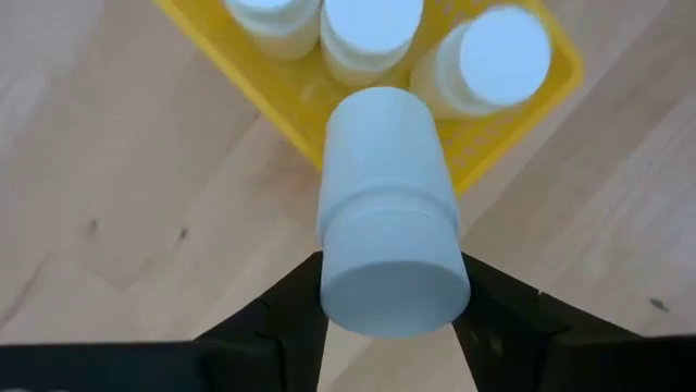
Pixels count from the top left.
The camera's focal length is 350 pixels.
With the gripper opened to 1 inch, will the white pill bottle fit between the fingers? no
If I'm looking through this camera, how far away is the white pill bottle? roughly 3.3 inches
